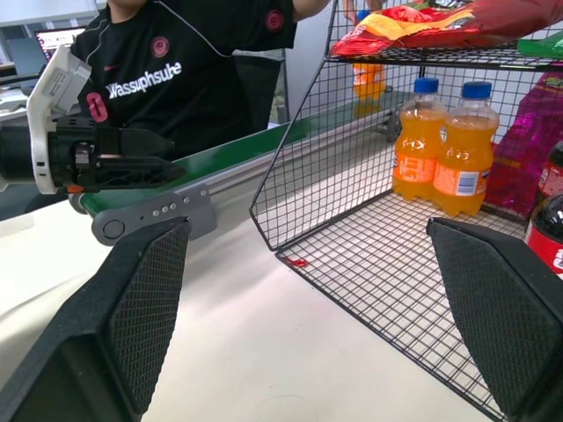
### What's the depth to the black shirt @ x=176, y=79 (cm)?
80.1

### What depth would a depth sensor at the camera report for the spot at pixel x=419, y=105 (cm)?
42.2

### In this picture, how far from the camera is the spot at pixel x=440, y=225 (cm)?
9.6

